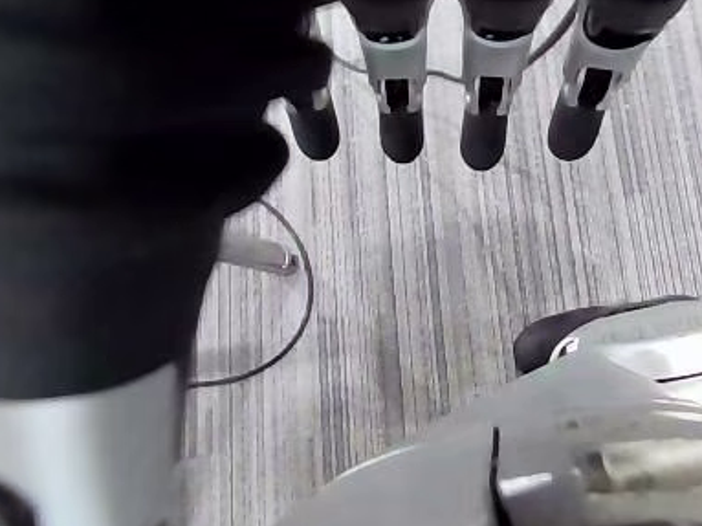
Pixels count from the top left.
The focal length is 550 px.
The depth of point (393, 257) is 638 millimeters.
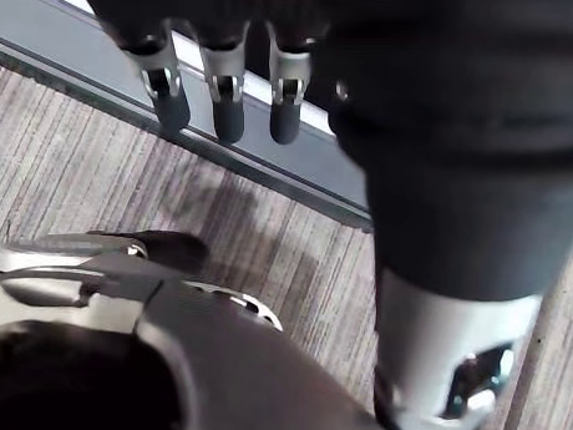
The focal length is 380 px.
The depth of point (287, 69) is 151 millimeters.
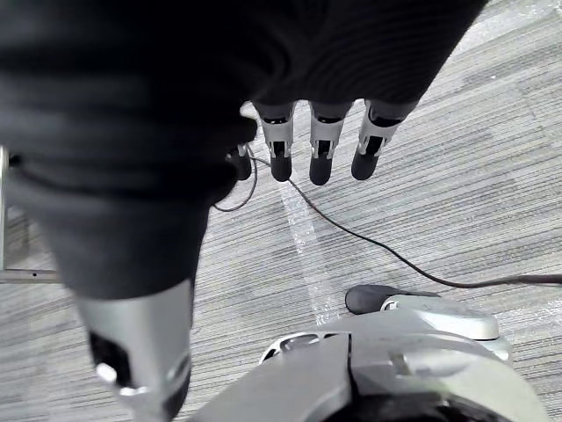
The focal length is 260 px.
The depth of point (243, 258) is 682 millimeters.
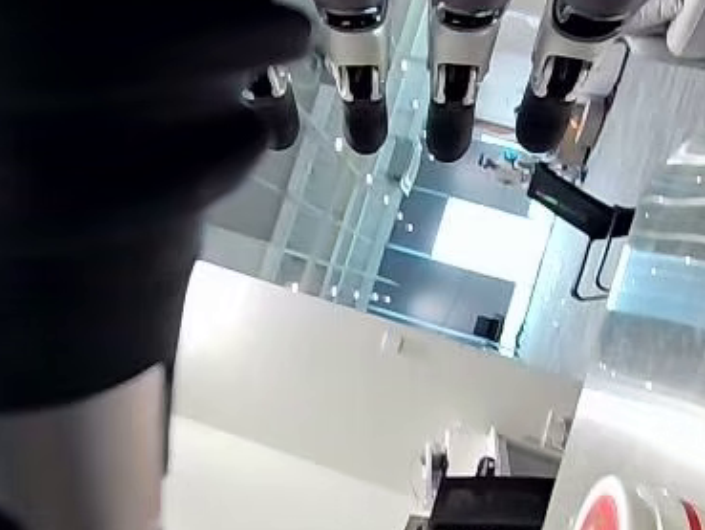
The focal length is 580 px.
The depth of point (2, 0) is 42 millimeters.
